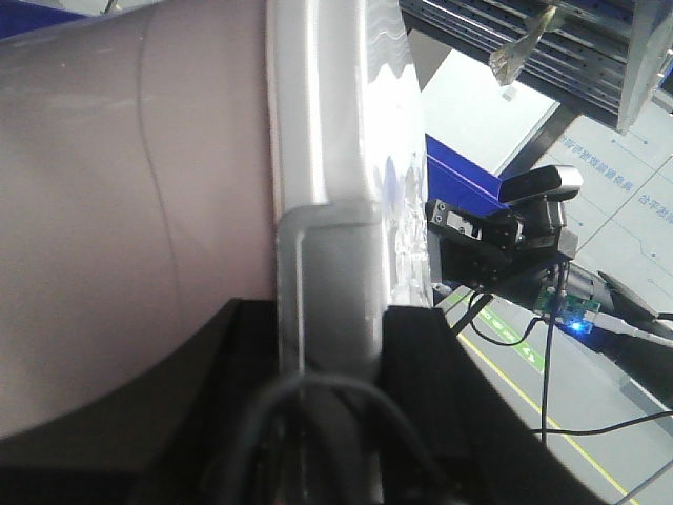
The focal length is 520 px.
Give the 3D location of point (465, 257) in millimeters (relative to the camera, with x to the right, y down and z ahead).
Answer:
(124, 22, 460)

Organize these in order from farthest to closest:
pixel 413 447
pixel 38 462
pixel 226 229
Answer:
pixel 226 229, pixel 413 447, pixel 38 462

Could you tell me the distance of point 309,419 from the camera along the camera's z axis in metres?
0.09

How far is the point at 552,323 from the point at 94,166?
0.43 metres

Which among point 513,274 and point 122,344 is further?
point 513,274

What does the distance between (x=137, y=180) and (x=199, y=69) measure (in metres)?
0.03

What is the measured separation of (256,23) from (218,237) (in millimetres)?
48

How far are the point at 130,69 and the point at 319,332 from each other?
0.267ft

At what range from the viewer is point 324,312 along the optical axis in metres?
0.10

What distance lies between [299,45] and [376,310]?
56 mm

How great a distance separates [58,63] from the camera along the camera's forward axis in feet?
0.45

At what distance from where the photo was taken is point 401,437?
0.263 feet

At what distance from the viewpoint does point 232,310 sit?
0.10 m

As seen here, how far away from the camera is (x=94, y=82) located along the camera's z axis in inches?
5.20

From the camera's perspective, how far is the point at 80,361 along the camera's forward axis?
136mm

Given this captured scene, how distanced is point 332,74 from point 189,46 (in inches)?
1.57

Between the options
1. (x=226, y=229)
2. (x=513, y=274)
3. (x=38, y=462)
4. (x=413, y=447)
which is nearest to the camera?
(x=38, y=462)

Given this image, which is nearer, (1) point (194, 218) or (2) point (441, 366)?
(2) point (441, 366)

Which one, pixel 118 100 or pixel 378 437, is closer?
pixel 378 437

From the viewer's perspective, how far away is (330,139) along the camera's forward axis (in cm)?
10.5

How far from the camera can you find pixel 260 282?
11.7 cm

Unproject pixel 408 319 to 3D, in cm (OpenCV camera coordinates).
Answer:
(1.7, 1.7, 10.4)

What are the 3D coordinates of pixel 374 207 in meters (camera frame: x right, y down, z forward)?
(0.010, -0.005, 0.099)
